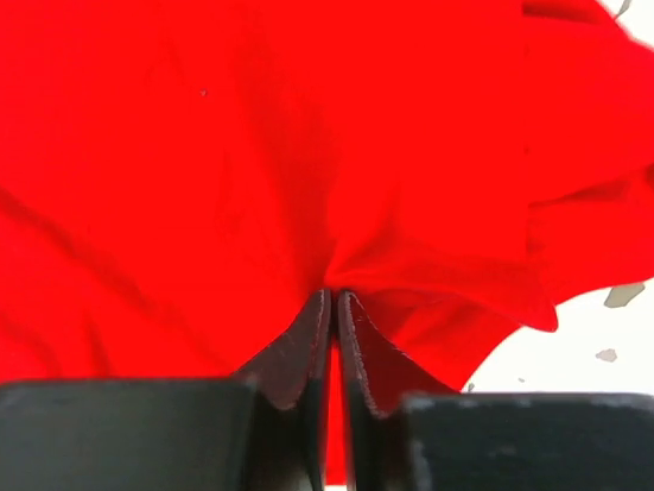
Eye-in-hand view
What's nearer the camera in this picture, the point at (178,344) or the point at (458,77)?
the point at (458,77)
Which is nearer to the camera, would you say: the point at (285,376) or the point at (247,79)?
the point at (285,376)
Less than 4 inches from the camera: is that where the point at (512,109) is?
no
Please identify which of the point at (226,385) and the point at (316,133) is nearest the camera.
the point at (226,385)
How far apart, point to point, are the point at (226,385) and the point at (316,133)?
roughly 6.4 inches
